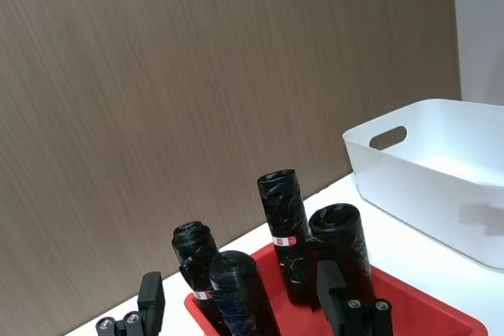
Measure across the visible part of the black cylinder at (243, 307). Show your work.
Real size ≈ 4.0 cm
Opposite edges: (222, 315), (267, 299)
Size in pixels = √((267 − 222)² + (315 − 299)²) = 48 px
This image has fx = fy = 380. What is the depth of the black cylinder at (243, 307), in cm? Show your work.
Depth = focal length × real size ÷ size in pixels = 380 × 4.0 ÷ 48 = 31.7 cm
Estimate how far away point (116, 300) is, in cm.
57.7
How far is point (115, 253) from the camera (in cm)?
56.4
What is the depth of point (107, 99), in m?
0.518
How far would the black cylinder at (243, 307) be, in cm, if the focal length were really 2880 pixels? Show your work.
Depth = focal length × real size ÷ size in pixels = 2880 × 4.0 ÷ 48 = 240.0 cm
